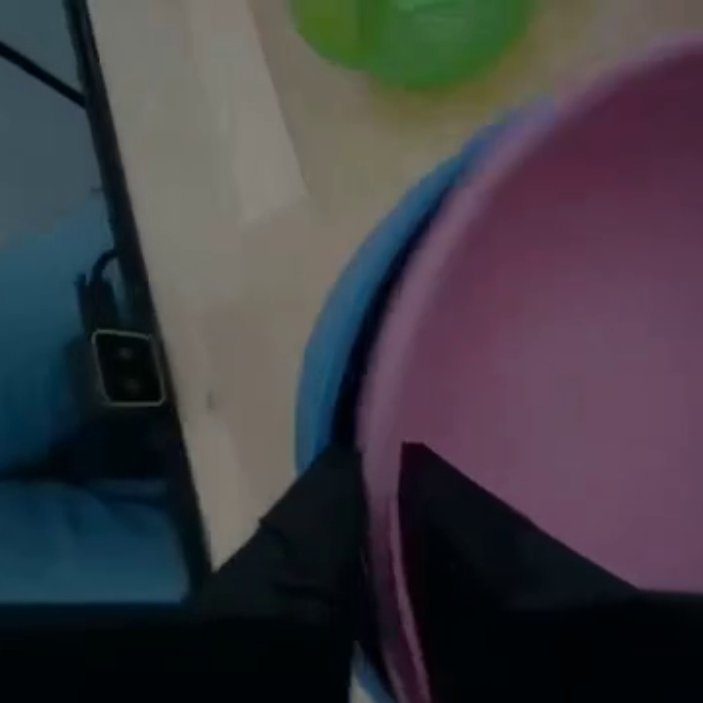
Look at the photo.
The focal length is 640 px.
Shift the hand to face the pink bowl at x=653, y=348: how much over and up or down? [cm] -> 6.5 cm right; 0.8 cm up
how much further does the gripper need to advance to be level with the pink bowl
[cm] -> ~3.5 cm
